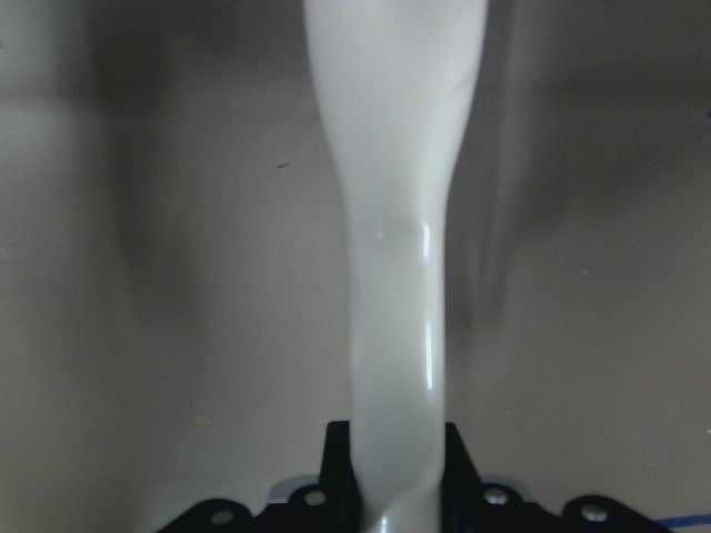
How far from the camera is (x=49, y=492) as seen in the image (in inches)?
10.28

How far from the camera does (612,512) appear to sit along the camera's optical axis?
10.4cm

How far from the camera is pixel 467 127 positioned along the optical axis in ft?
0.622

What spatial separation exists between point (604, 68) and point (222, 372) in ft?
0.650

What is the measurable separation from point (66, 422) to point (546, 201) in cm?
23.8

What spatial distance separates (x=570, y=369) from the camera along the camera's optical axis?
245mm

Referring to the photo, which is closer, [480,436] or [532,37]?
[532,37]

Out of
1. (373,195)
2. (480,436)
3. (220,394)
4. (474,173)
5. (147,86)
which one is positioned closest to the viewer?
(373,195)

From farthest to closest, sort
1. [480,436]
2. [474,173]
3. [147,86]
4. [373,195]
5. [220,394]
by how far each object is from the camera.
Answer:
[480,436], [220,394], [474,173], [147,86], [373,195]

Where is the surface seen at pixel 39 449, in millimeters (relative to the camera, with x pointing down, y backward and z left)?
(89, -248, 155)

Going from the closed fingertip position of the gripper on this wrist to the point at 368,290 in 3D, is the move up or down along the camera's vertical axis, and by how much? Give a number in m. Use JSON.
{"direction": "up", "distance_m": 0.053}

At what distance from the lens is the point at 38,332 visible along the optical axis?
0.716ft

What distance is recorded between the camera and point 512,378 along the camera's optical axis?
0.805 feet

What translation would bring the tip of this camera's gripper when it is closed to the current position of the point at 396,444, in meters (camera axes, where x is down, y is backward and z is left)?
(-0.015, 0.036, 0.003)

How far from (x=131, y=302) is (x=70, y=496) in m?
0.127

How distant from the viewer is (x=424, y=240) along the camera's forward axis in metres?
0.125

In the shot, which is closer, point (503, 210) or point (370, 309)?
point (370, 309)

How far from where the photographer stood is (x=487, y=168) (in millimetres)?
197

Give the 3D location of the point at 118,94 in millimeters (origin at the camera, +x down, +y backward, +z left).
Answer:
(-59, -177, 84)

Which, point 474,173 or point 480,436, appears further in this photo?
point 480,436

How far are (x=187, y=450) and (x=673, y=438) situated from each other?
0.826 ft

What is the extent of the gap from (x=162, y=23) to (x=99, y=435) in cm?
18.9

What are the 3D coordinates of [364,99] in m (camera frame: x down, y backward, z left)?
(-0.039, -0.119, -0.001)

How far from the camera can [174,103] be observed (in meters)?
0.180

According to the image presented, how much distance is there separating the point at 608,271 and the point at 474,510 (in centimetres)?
14.8

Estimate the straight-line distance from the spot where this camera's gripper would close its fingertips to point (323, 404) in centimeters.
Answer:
9.1

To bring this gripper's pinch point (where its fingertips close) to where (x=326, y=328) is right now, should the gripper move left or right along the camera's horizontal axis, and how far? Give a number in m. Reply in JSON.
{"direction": "left", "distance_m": 0.027}
